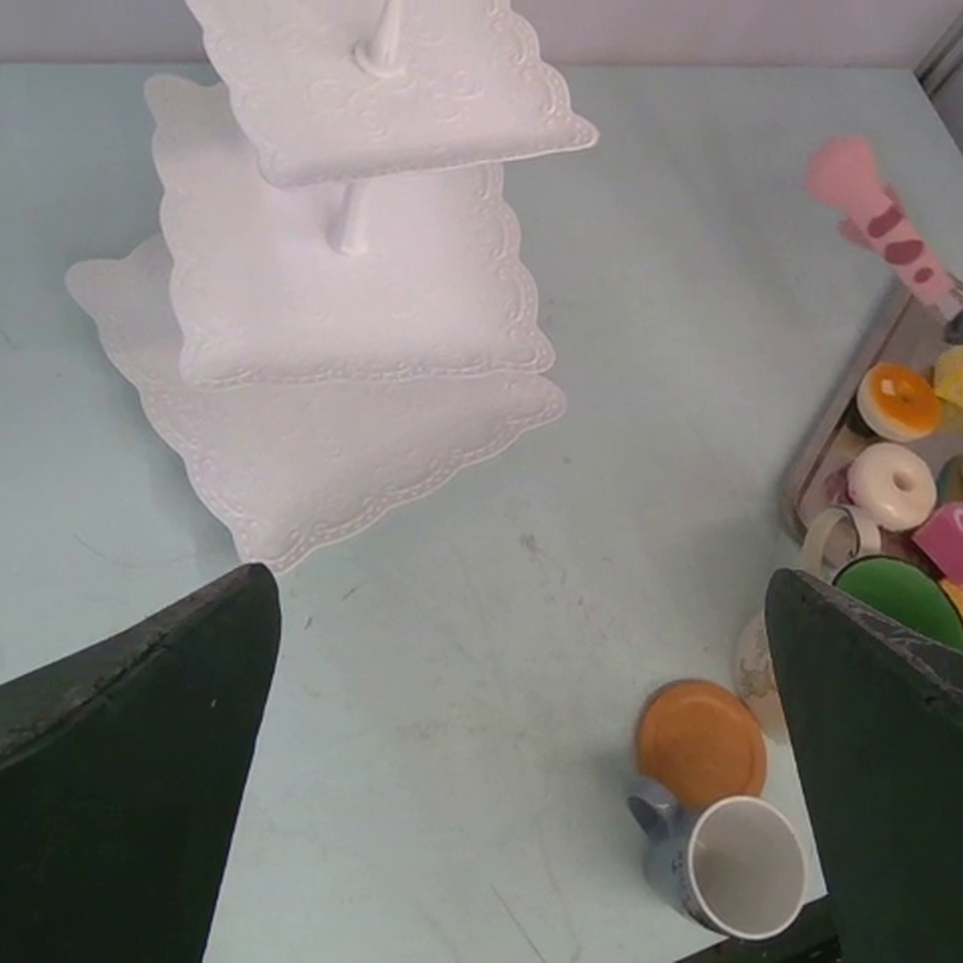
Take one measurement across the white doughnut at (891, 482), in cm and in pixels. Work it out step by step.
Actual size ≈ 6.8 cm
Edges: (860, 456), (928, 518)
Size in pixels = √((928 - 860)² + (518 - 456)²) = 92 px
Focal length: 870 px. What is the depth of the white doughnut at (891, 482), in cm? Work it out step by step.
Depth = focal length × actual size / size in pixels = 870 × 6.8 / 92 = 64.3 cm
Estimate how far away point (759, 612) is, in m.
0.601
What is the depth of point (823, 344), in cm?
72.9
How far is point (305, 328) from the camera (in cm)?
44.0
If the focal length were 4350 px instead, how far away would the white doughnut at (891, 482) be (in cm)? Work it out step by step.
Depth = focal length × actual size / size in pixels = 4350 × 6.8 / 92 = 321.5 cm
